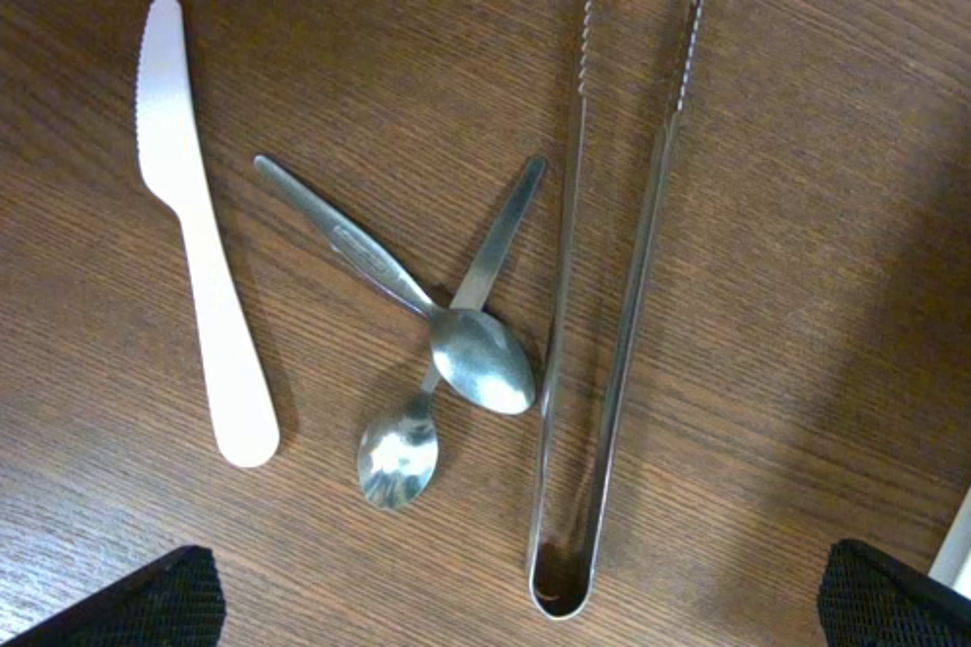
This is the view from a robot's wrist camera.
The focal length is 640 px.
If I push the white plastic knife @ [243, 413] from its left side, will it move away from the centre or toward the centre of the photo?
toward the centre
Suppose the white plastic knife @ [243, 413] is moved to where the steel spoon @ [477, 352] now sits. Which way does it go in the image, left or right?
right
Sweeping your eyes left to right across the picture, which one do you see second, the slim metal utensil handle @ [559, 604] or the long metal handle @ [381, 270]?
the slim metal utensil handle
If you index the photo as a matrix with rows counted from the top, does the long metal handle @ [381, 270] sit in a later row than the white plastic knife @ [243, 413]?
no
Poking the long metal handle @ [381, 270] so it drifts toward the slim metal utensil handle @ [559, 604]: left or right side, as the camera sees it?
left
